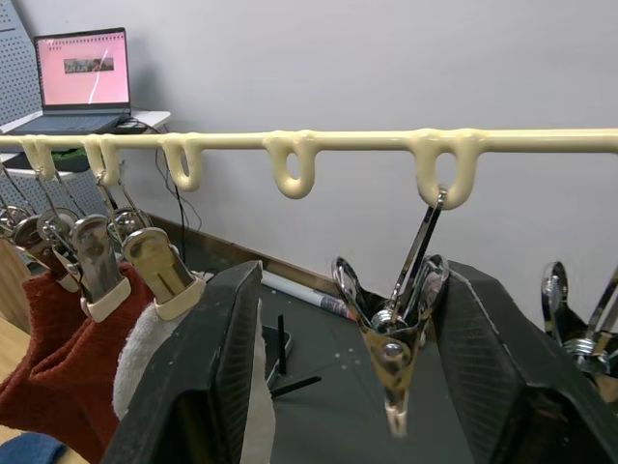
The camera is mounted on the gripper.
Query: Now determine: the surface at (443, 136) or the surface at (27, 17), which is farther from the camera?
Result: the surface at (27, 17)
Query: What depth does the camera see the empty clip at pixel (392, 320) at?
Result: about 9.6 centimeters
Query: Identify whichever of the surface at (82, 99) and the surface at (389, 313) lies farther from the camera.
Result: the surface at (82, 99)
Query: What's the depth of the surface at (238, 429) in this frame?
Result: about 7.1 centimeters
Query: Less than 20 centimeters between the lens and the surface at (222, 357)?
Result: yes
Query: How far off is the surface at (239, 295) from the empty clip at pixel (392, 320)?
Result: about 4.0 centimeters
